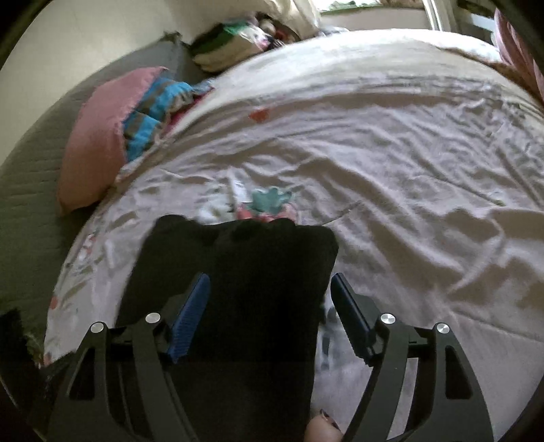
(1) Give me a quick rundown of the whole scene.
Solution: A bed with a light, floral-patterned cover fills most of the view, with a dark piece of fabric lying on it near the gripper. A pink pillow and a blue patterned fabric item sit at the left by a grey headboard or backrest. More fabric is piled in the background at the top.
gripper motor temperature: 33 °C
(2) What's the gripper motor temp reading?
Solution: The gripper motor is at 33 °C.
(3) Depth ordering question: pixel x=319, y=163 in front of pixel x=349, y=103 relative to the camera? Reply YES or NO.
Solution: YES
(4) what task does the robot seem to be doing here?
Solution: It looks like it's handling or folding a dark piece of cloth on a bed.
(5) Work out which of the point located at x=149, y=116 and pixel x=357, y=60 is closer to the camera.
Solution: The nearer one is pixel x=357, y=60.
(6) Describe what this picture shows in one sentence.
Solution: A wrist-style camera view of black gripper fingers over a dark cloth spread on a pale, flower-patterned bed cover.
